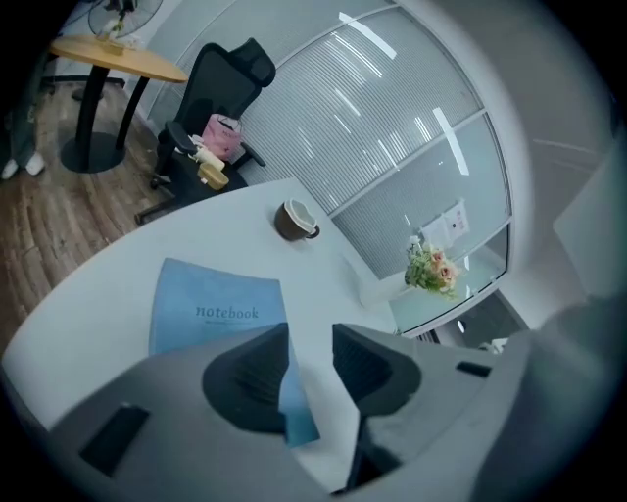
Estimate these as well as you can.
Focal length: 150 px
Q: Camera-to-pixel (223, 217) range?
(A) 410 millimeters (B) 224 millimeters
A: B
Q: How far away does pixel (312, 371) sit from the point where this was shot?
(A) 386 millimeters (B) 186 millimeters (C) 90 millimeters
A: B
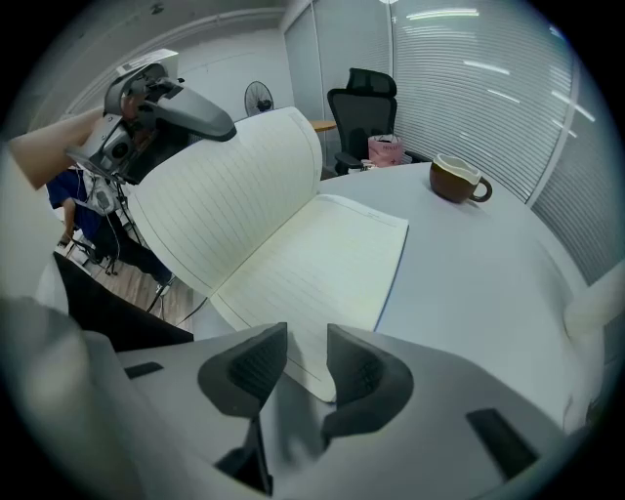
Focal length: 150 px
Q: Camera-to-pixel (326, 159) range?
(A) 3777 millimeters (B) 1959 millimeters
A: B
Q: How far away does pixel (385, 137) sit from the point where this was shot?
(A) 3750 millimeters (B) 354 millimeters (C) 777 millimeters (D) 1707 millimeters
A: C
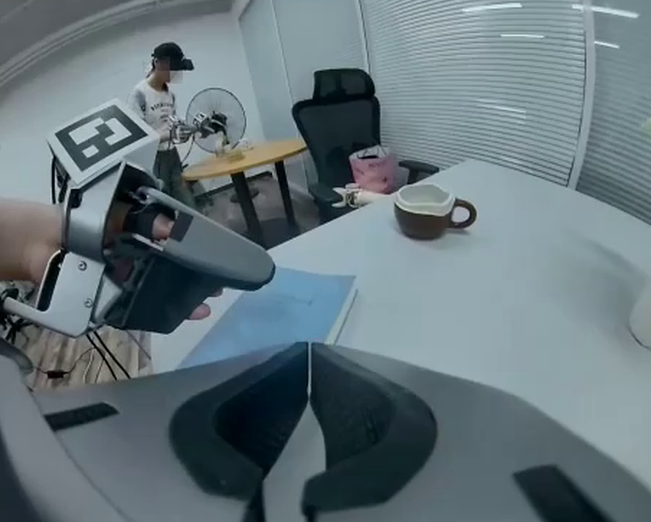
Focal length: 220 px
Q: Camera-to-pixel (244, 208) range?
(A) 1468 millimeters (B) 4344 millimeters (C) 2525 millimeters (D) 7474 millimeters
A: A
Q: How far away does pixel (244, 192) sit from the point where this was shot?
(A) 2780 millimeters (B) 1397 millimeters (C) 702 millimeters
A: B
